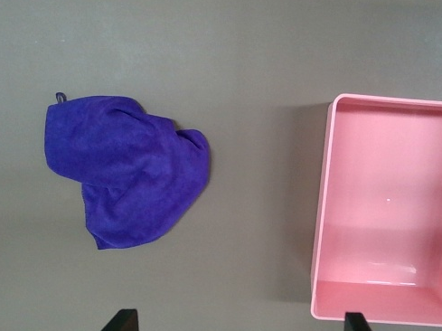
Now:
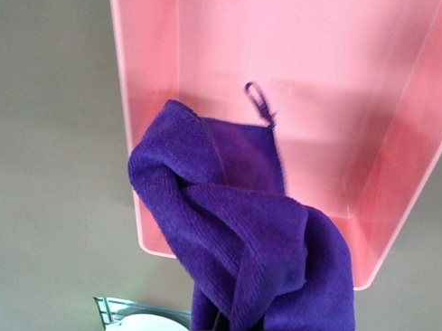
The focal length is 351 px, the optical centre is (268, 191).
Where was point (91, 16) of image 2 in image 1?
[270, 170]
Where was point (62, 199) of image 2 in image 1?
[217, 300]
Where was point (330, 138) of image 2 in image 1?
[414, 228]
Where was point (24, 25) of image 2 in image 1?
[228, 179]
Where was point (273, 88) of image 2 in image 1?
[377, 200]
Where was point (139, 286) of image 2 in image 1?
out of view
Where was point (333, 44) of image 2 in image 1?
[411, 172]
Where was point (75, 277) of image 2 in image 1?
out of view
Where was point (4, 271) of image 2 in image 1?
out of view
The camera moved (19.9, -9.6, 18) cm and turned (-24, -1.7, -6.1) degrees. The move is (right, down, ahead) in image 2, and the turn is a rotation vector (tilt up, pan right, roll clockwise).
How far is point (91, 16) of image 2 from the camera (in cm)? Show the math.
Same point in image 1: (270, 170)
Lens distortion: small
Without the rotation = (270, 170) rotated by (24, 1.7, 6.1) degrees = (293, 10)
Disparity in x = 293 - 91 = 202 px
Pixels from centre = 293 - 268 = 25 px
Depth = (focal length · move right - pixels from centre · move ahead) / disparity = (351 · 19.9 - 25 · 18) / 202 = (6984.9 - 450) / 202 = 6534.9 / 202 = 32.4 cm
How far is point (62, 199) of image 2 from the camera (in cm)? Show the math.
Same point in image 1: (217, 300)
Lens distortion: small
Without the rotation = (217, 300) rotated by (24, 1.7, 6.1) degrees = (226, 144)
Disparity in x = 226 - 62 = 164 px
Pixels from centre = 226 - 268 = -42 px
Depth = (focal length · move right - pixels from centre · move ahead) / disparity = (351 · 19.9 - (-42) · 18) / 164 = (6984.9 - (-756)) / 164 = 7740.9 / 164 = 47.2 cm
